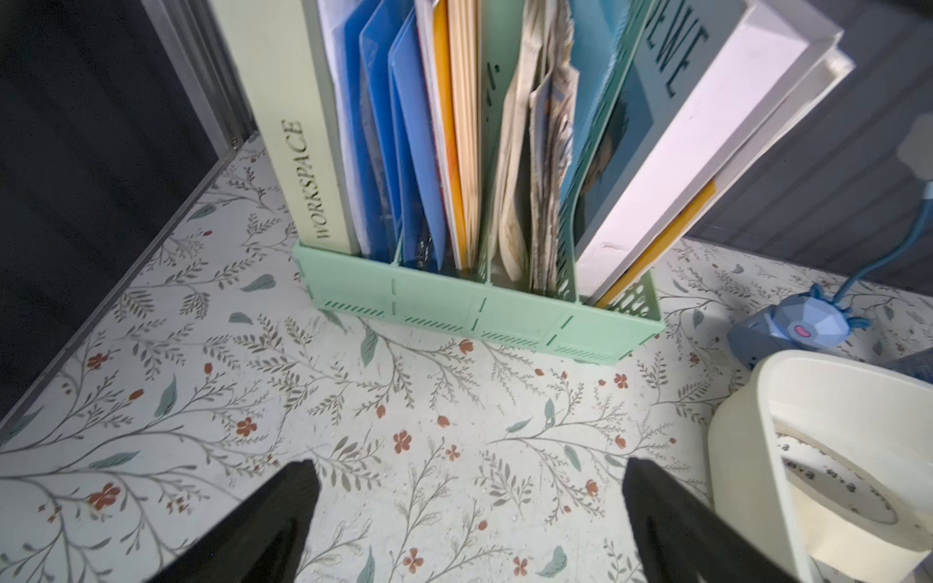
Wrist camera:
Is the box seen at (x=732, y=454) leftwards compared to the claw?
No
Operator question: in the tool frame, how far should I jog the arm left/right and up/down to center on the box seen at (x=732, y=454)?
22.8 centimeters right, then 15.6 centimeters down
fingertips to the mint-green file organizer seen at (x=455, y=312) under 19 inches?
Yes
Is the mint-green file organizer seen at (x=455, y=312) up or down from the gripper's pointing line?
Down
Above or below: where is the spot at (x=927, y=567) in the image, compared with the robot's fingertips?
Below
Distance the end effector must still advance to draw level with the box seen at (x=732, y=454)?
12.7 centimeters
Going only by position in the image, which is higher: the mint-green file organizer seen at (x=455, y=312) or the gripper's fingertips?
The mint-green file organizer seen at (x=455, y=312)
